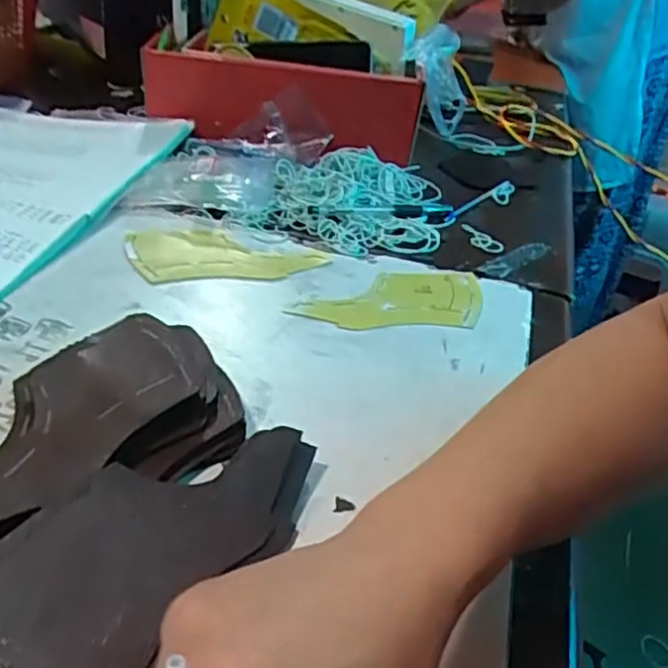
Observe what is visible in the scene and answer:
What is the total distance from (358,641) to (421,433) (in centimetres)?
20.1

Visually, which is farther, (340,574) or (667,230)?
(667,230)

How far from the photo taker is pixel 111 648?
253 mm

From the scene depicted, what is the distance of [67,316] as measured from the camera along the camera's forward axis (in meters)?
0.44

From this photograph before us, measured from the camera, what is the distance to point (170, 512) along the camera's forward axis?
297 millimetres

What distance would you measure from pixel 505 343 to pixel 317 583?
291 millimetres

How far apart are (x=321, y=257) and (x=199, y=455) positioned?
0.23 meters

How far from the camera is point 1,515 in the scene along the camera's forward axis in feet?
0.93

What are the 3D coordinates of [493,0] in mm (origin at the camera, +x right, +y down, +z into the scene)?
(305, -639, 1252)

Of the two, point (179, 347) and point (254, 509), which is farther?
point (179, 347)

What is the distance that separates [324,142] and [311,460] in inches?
16.08

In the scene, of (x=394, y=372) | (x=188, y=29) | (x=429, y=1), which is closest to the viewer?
(x=394, y=372)

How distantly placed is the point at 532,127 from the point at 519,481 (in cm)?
69.5

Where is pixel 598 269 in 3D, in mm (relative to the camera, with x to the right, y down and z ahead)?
(555, -136, 1372)

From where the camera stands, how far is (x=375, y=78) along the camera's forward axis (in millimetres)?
645

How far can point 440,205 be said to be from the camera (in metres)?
0.63

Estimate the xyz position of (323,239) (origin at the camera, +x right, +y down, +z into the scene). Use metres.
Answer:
(-0.009, -0.079, 0.547)

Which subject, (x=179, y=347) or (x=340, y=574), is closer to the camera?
(x=340, y=574)

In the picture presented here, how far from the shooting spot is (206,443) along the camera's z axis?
342mm

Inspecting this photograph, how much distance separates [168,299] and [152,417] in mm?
150

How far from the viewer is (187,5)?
2.362ft

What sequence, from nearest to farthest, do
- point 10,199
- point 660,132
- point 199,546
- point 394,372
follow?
1. point 199,546
2. point 394,372
3. point 10,199
4. point 660,132

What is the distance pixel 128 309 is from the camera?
0.45 metres
